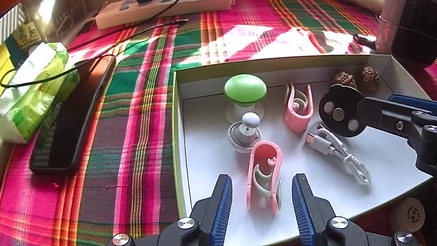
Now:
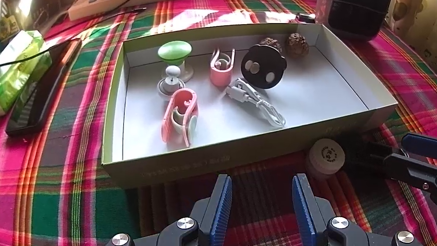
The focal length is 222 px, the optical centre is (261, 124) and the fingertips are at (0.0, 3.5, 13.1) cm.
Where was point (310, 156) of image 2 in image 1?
[396, 216]
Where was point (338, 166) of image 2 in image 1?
[419, 226]
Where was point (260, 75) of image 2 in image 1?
[343, 122]
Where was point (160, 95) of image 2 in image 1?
[231, 145]
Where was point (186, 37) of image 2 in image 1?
[253, 69]
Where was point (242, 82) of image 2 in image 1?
[325, 131]
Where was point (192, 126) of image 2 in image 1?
[280, 190]
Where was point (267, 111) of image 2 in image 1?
[354, 167]
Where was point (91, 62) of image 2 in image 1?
[130, 86]
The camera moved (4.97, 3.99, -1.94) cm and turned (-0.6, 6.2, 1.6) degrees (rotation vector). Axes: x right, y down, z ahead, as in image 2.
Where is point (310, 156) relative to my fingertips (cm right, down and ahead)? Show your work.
Match in image 1: (396, 216)
Lens distortion: too large to triangulate
Estimated depth ≈ 15.8 cm
Right of the camera = (x − centre x) × depth / focal length = (310 − 261) × 15.8 / 222 = 3.5 cm
Down from the camera = (y − centre y) × depth / focal length = (156 − 124) × 15.8 / 222 = 2.3 cm
Offset = (right, down, depth) − fingertips = (3.5, 2.3, 15.8) − (0.0, 3.5, 13.1) = (3.5, -1.2, 2.7) cm
Between the fingers? no
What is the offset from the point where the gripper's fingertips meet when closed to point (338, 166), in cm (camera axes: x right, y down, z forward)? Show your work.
Match in image 1: (419, 226)
Lens distortion: too large to triangulate
Estimated depth ≈ 15.1 cm
Right of the camera ≈ 5.5 cm
Down from the camera ≈ 3.0 cm
Offset = (right, down, depth) − fingertips = (5.5, 3.0, 15.1) − (0.0, 3.5, 13.1) = (5.5, -0.5, 2.0) cm
Between the fingers? no
